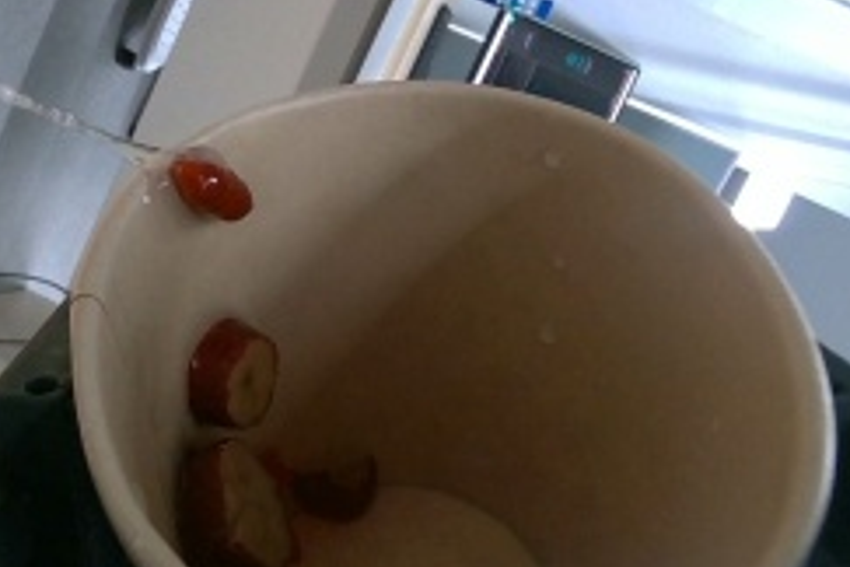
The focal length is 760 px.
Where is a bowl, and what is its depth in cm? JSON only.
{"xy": [522, 306], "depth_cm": 11.8}
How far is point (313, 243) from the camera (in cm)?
11.5
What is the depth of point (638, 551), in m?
0.095
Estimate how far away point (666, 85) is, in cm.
180.8
